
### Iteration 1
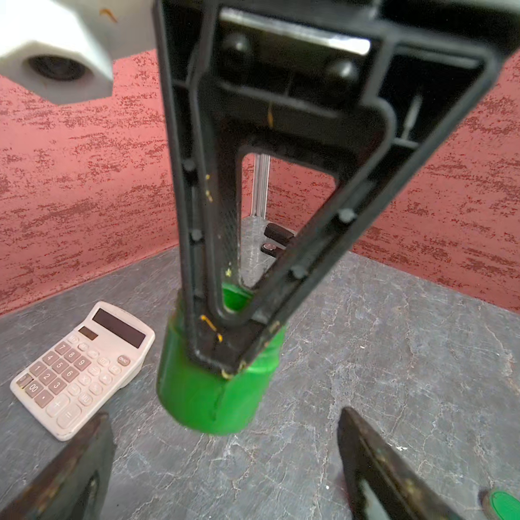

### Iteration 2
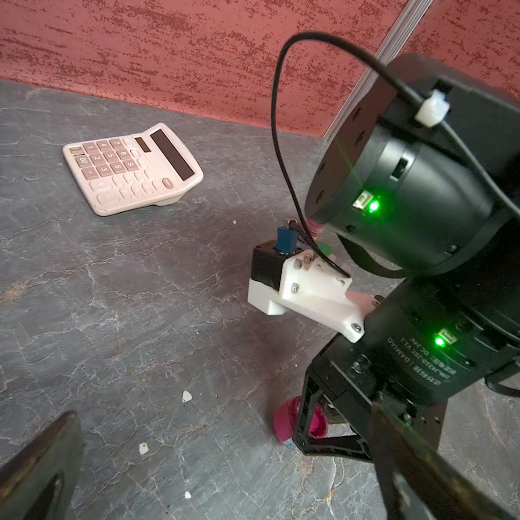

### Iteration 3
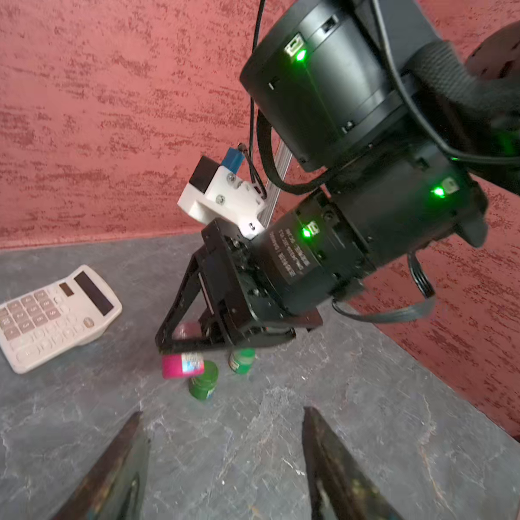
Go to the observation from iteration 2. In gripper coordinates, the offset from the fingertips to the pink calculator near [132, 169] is 11.7 cm to the left, 1.4 cm up and 31.6 cm forward.
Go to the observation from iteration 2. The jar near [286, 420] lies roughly 17.6 cm from the fingertips.
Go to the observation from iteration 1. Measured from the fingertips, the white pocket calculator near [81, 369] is 32.6 cm away.
